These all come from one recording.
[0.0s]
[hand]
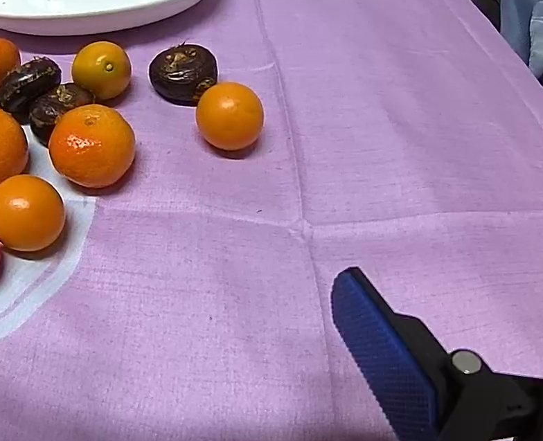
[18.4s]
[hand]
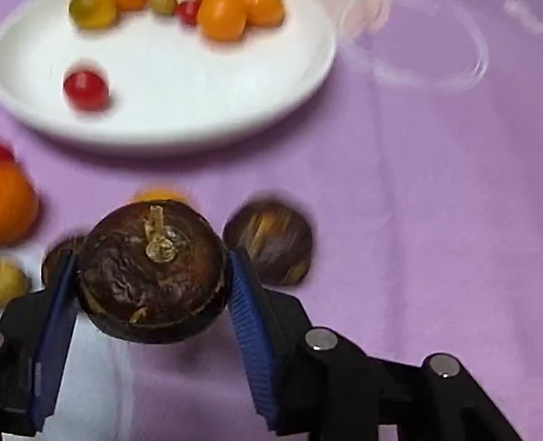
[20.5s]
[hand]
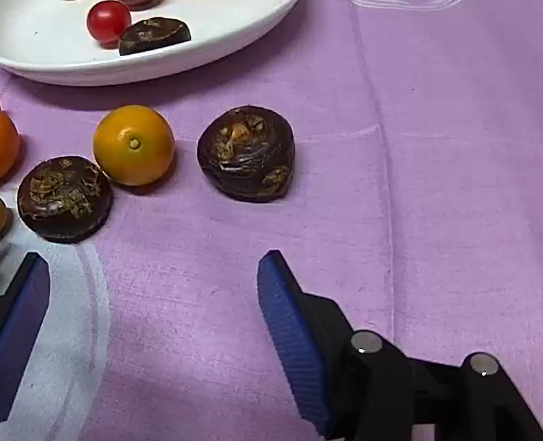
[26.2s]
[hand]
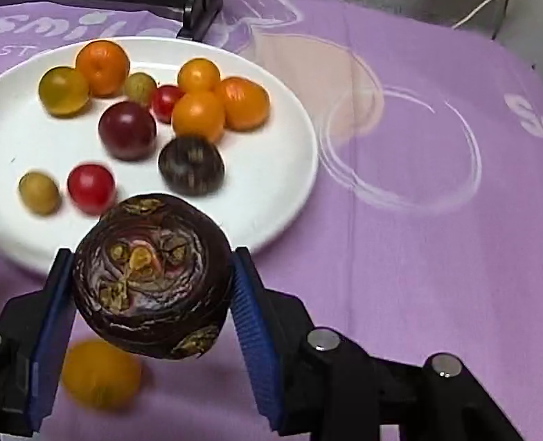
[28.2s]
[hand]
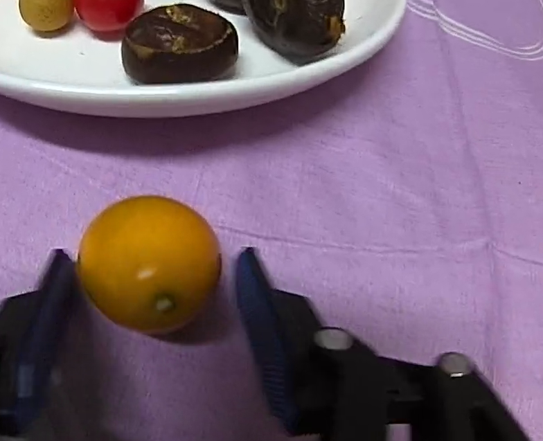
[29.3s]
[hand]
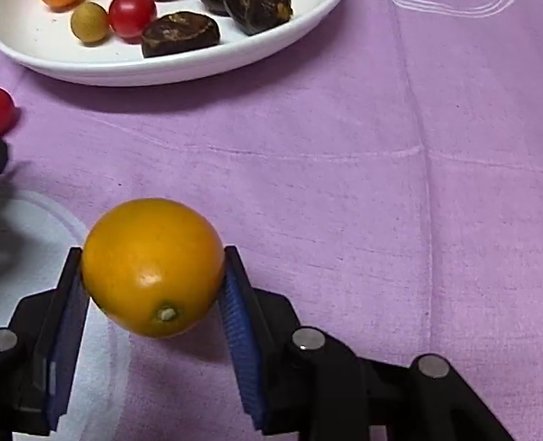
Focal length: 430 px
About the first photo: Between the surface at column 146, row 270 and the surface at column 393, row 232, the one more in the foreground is the surface at column 146, row 270.
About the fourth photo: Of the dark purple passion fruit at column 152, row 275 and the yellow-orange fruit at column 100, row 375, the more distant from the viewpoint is the yellow-orange fruit.
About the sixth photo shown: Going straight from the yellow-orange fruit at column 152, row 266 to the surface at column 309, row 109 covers 15 cm.
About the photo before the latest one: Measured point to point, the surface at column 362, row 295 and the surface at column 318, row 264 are 2 cm apart.
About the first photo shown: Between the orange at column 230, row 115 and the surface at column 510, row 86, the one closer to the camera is the orange at column 230, row 115.
